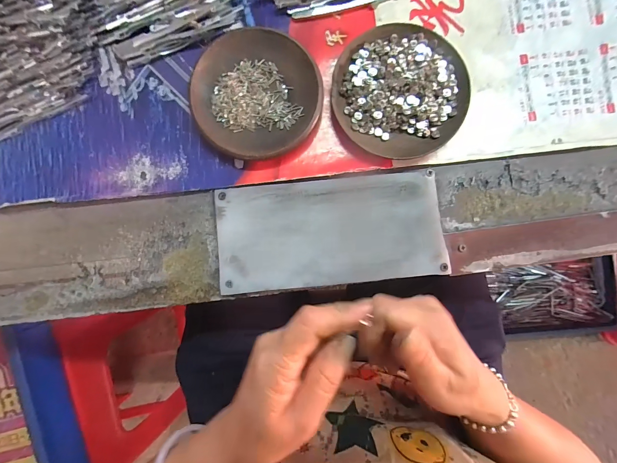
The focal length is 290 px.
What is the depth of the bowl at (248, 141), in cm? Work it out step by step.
Edge pixels: (188, 93), (324, 93)
Physical size ≈ 12.1 cm
Apparent size = 324 − 188 = 136 px
Distance = focal length × physical size ÷ apparent size = 290 × 12.1 ÷ 136 = 25.8 cm
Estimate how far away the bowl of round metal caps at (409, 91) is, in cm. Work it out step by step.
Edge pixels: (330, 91), (470, 91)
Physical size ≈ 12.3 cm
Apparent size = 470 − 330 = 140 px
Distance = focal length × physical size ÷ apparent size = 290 × 12.3 ÷ 140 = 25.5 cm
